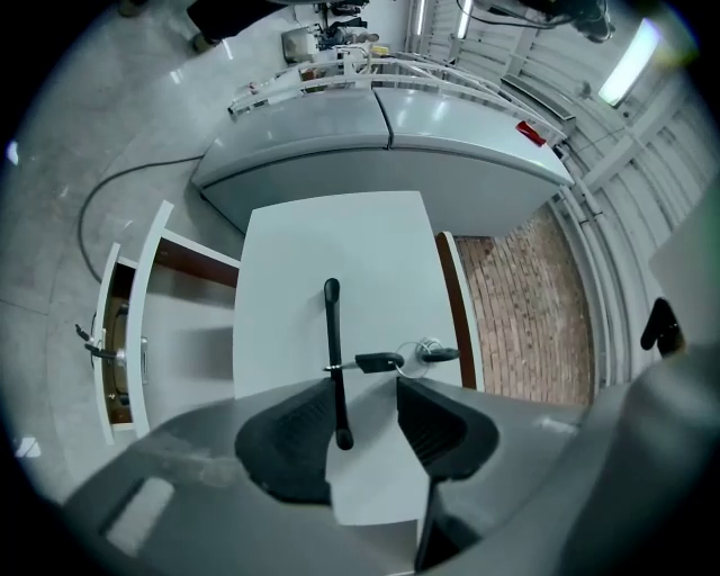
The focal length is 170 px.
Prompt: What is the distance between the camera and the thin black bar handle at (332, 336)? (Unit: mm) Digits only.
Response: 125

Prompt: Checking: how far is the point at (269, 322) from my camera right now? (Unit: mm) Digits only.
Response: 130

Prompt: What's the distance from my viewpoint to the point at (323, 257)? (Unit: mm) Digits only.
Response: 138

Prompt: How far into the scene is the point at (496, 317), counting from the camera? (Unit: mm) Digits only.
Response: 801

Prompt: Is the point at (421, 372) at a shallower depth than the point at (236, 171)? Return a boolean.
Response: true

Prompt: What's the z-distance of the point at (232, 394) from the camera? (Unit: mm) Digits only.
Response: 260

